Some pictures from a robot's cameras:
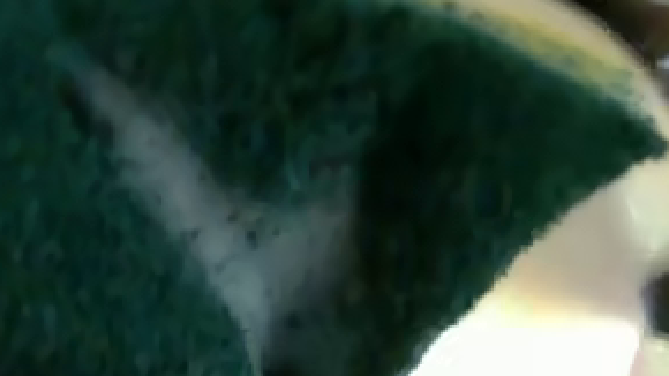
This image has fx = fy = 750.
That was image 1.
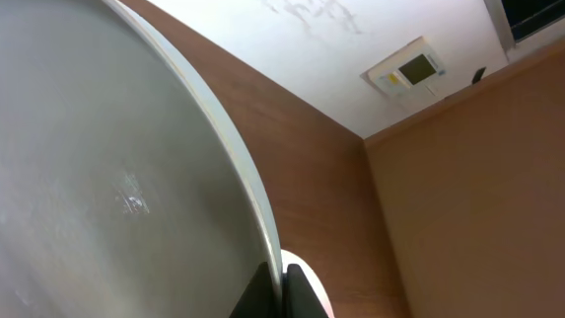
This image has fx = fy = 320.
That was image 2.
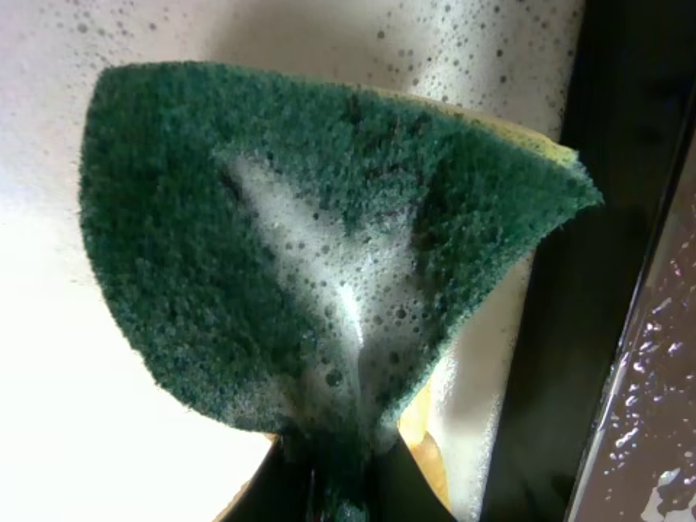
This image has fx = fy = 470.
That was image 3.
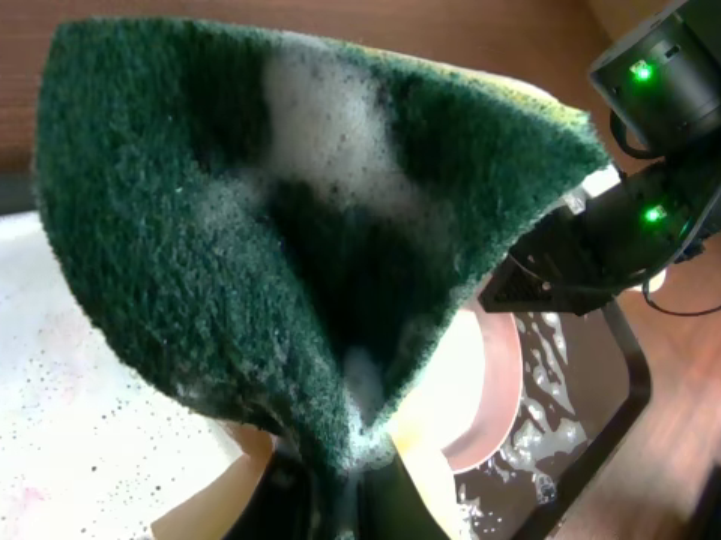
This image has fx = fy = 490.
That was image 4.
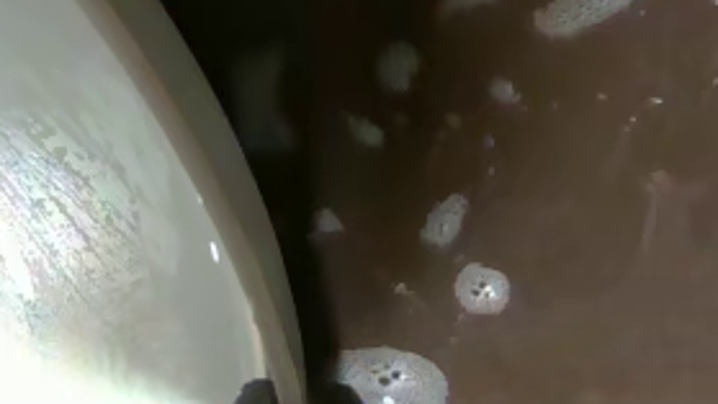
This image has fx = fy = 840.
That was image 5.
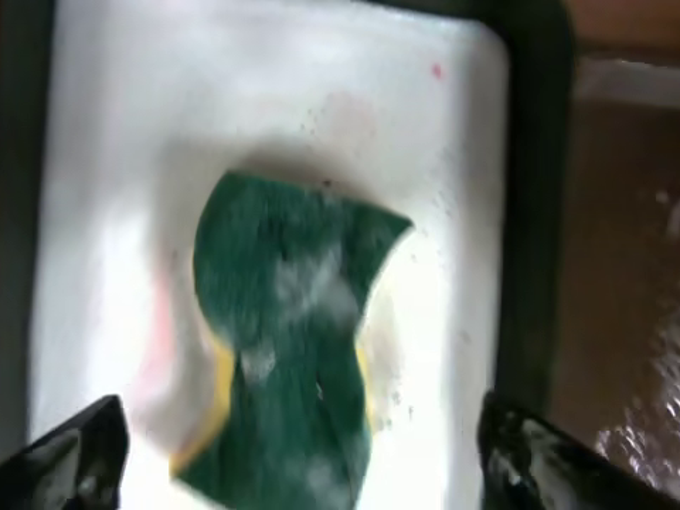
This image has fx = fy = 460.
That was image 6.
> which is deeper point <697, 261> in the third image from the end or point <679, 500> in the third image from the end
It would be point <697, 261> in the third image from the end.
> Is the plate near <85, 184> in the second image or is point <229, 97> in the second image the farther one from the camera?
That's point <229, 97> in the second image.
